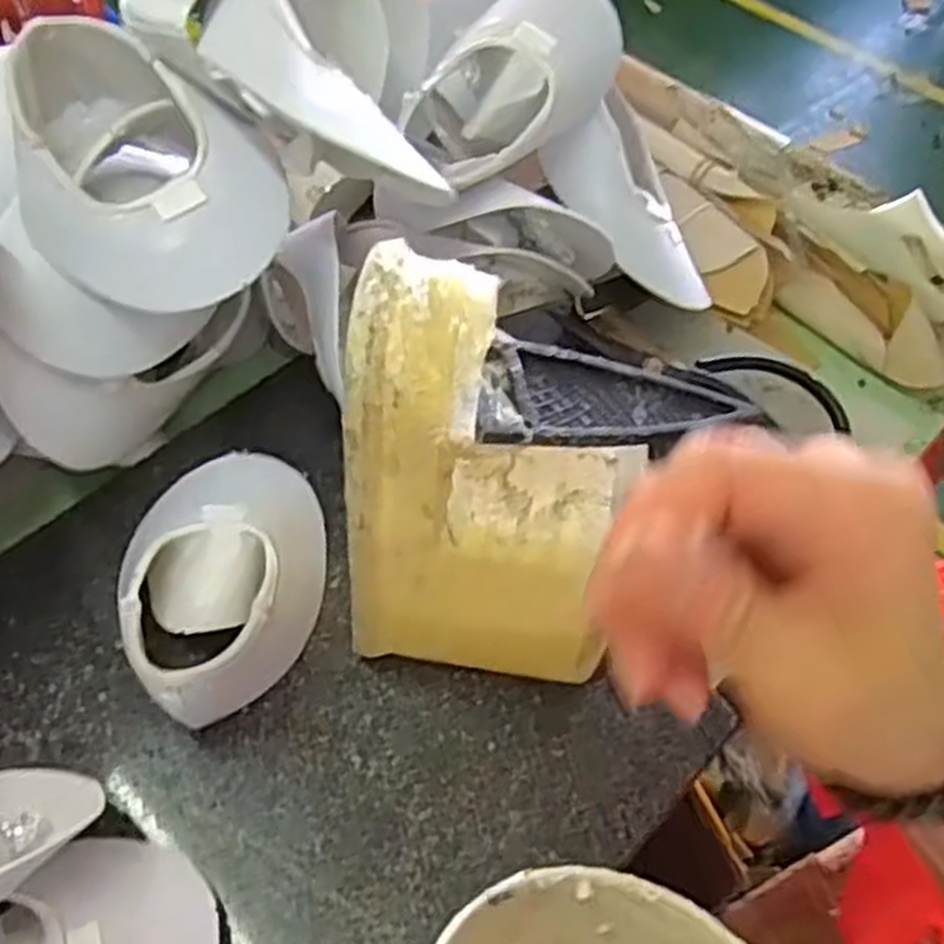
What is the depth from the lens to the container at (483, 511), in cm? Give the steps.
Edge pixels: (481, 270), (481, 670)
Real size across the view ≈ 17.1 cm
Size in the image = 670 - 270 = 400 px
Focal length ≈ 920 px
Depth = focal length × real size / size in the image = 920 × 17.1 / 400 = 39.3 cm
